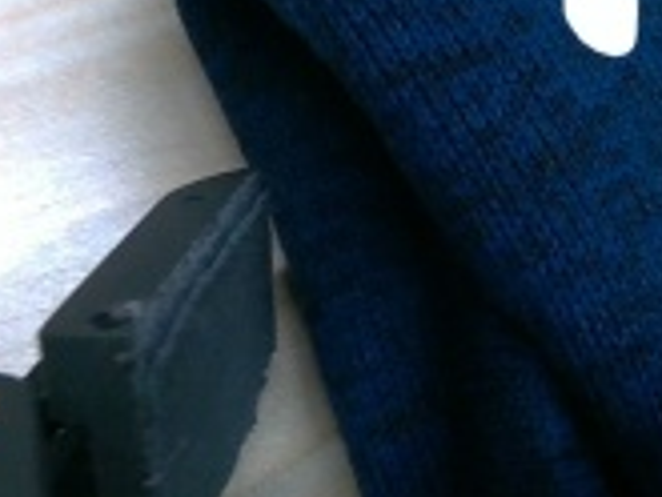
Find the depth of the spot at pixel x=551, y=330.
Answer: It's roughly 0.082 m from the lens.
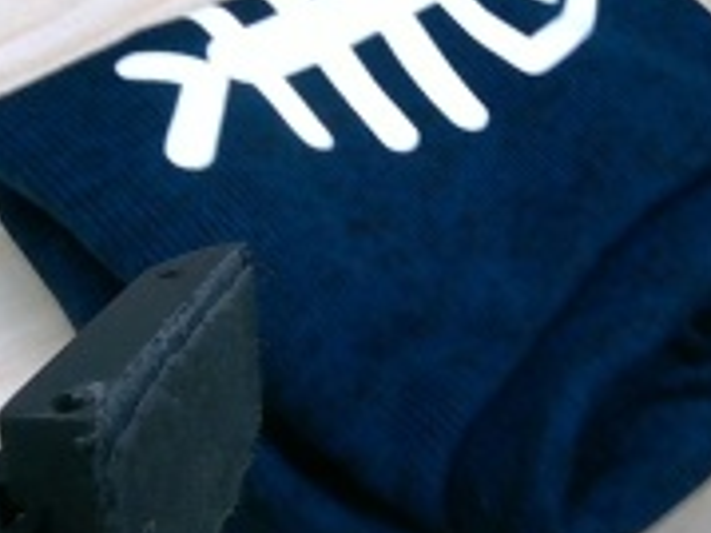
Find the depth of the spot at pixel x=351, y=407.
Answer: It's roughly 0.160 m from the lens.
